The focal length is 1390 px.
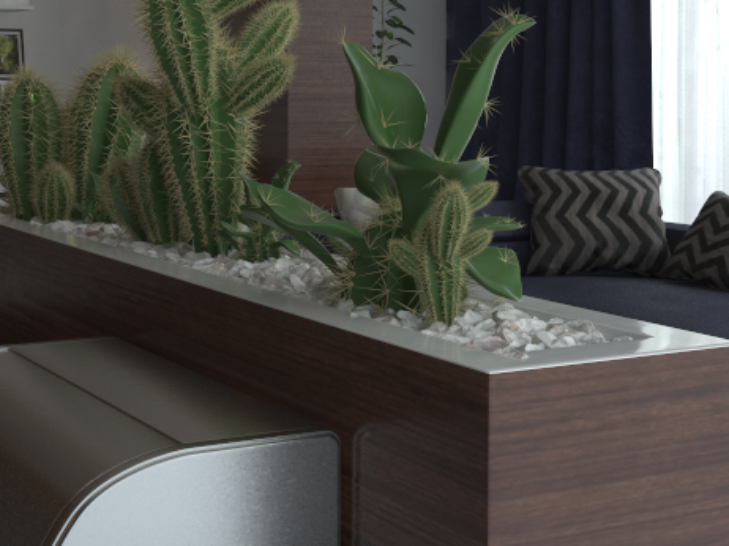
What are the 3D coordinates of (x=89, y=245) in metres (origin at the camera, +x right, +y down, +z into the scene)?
(-0.24, -0.02, 1.22)

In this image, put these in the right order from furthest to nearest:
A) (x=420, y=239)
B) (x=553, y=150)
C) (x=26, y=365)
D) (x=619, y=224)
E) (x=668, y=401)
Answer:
(x=553, y=150) → (x=619, y=224) → (x=26, y=365) → (x=420, y=239) → (x=668, y=401)

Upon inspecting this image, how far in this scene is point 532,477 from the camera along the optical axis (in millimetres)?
745

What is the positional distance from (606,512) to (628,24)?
626 cm

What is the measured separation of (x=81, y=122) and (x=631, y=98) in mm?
5645

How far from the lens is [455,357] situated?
0.76m

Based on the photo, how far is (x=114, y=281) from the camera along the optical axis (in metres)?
1.14

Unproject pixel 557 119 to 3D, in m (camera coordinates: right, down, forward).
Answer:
(0.98, -0.79, 7.23)

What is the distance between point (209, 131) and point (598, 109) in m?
6.02

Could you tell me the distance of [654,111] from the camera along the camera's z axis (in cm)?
681

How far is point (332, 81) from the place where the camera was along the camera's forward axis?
6.41 metres

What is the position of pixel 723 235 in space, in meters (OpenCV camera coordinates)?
(1.34, -0.15, 5.43)

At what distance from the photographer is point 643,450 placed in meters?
0.78

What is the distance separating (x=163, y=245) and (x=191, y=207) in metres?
0.07

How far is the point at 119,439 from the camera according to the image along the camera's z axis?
818 mm

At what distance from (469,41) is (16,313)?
667cm

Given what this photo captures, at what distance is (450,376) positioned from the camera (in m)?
0.75

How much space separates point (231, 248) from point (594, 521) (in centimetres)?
50

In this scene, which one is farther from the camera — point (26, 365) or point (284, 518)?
point (26, 365)

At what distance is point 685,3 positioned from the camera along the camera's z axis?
256 inches

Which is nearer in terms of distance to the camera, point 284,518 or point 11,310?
point 284,518

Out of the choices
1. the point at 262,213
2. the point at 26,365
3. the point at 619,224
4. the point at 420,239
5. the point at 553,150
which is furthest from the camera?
the point at 553,150

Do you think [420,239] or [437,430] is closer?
[437,430]
